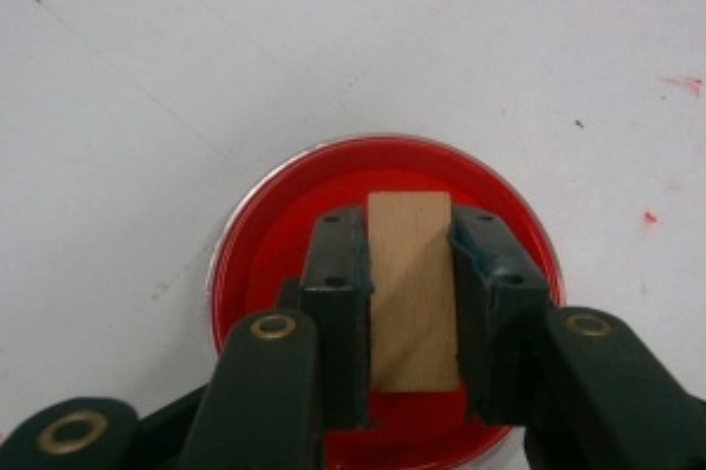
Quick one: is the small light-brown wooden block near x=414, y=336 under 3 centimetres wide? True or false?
True
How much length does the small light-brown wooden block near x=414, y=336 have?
~3.1 centimetres
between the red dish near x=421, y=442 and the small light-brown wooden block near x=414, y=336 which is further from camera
The red dish
